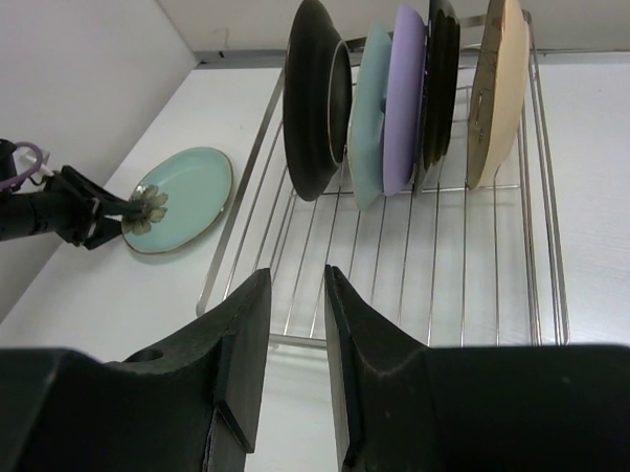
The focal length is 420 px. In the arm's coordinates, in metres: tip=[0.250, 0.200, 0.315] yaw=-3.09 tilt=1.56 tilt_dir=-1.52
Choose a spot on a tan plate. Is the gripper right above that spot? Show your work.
Tan plate: at (499, 85)
Spot straight below the gripper: (423, 439)
Error right in the image ≈ 0.126 m
Error up in the image ≈ 0.210 m
Image right, in the arm's axes = (cos(yaw), sin(yaw)) = (cos(-3.09), sin(-3.09)) = (-0.999, -0.052)
Image up, in the arm's axes = (-sin(yaw), cos(yaw)) = (0.052, -0.999)
Move = error right * image right + error up * image up = 0.126 * (-0.999, -0.052) + 0.210 * (0.052, -0.999) = (-0.115, -0.216) m
Target = tip + move = (0.250, 0.200) + (-0.115, -0.216) = (0.135, -0.016) m
Length of the move = sqrt((-0.115)^2 + (-0.216)^2) = 0.245 m
Lined up (within 0.02 m)? 0.245 >= 0.02, so no
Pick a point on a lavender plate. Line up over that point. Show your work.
Lavender plate: at (408, 50)
Spot straight below the gripper: (423, 439)
Error right in the image ≈ 0.066 m (measured parallel to the ground, though from here the point appears left of the landing spot)
Error up in the image ≈ 0.265 m
Image right, in the arm's axes = (cos(yaw), sin(yaw)) = (cos(-3.09), sin(-3.09)) = (-0.999, -0.052)
Image up, in the arm's axes = (-sin(yaw), cos(yaw)) = (0.052, -0.999)
Move = error right * image right + error up * image up = 0.066 * (-0.999, -0.052) + 0.265 * (0.052, -0.999) = (-0.052, -0.268) m
Target = tip + move = (0.250, 0.200) + (-0.052, -0.268) = (0.198, -0.068) m
Length of the move = sqrt((-0.052)^2 + (-0.268)^2) = 0.273 m
Lined up already (within 0.02 m)? 0.273 >= 0.02, so no
